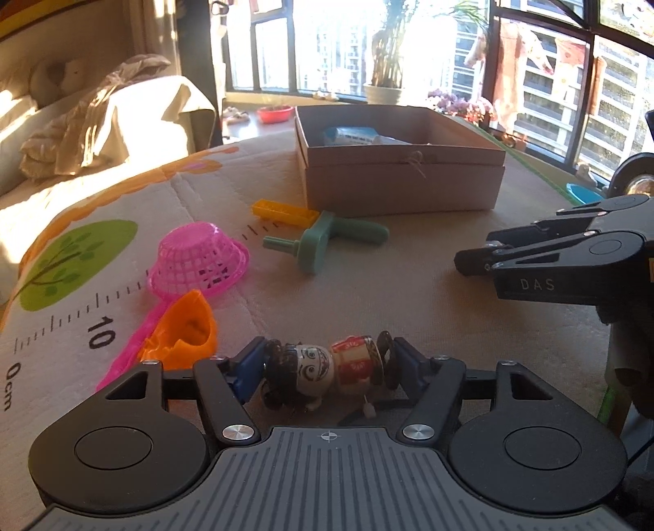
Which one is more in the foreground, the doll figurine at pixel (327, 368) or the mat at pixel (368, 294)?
the doll figurine
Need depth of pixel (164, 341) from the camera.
15.5 centimeters
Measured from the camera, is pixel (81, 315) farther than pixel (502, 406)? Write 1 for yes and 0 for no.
1
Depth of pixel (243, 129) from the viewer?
254.5 centimeters
